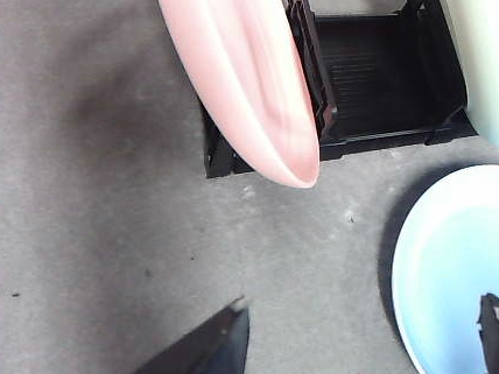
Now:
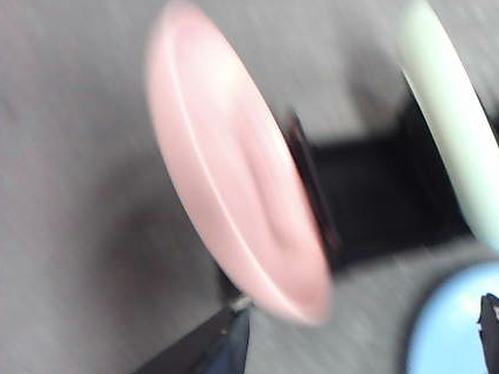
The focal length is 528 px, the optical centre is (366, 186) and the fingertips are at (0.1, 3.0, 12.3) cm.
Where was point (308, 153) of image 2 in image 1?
[311, 24]
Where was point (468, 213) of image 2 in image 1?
[475, 111]
